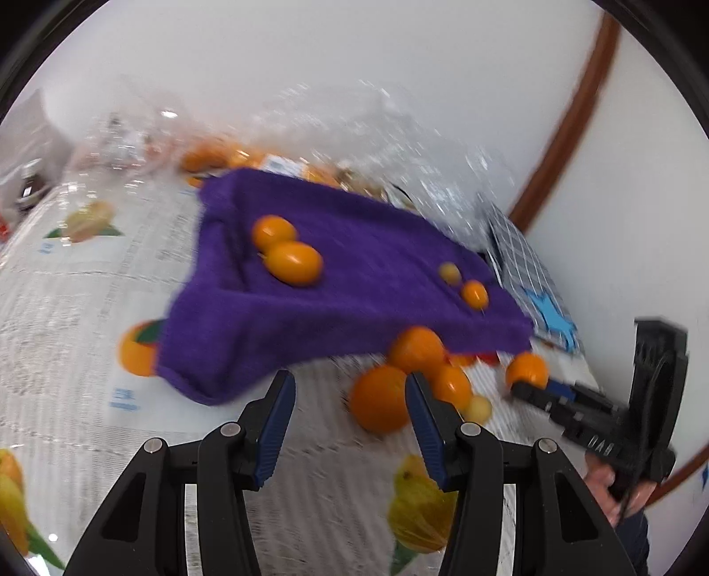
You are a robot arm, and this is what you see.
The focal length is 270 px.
The direct distance between the surface at (504, 171) and the surface at (414, 298) works out to 0.282 meters.
The real-world distance between the surface at (248, 513) and the surface at (279, 90) is approximately 0.506 meters.
The Euclidean distance from the surface at (388, 387) to the surface at (494, 134) measures 0.646 meters.
